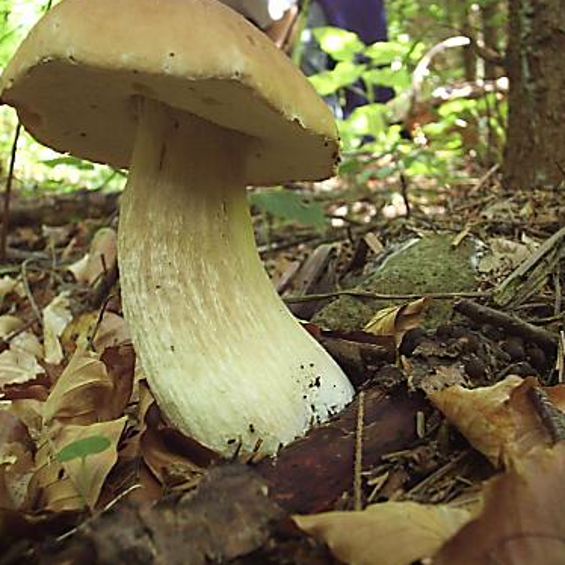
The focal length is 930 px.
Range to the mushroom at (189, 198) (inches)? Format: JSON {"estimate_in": 13.5}
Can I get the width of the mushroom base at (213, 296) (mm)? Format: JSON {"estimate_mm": 54}
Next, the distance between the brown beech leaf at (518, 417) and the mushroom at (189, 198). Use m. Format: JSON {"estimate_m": 0.140}
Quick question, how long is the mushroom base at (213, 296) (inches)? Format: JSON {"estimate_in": 5.4}
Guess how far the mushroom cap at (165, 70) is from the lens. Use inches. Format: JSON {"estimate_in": 11.0}
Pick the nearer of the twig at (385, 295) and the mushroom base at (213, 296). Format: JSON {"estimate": "mushroom base"}
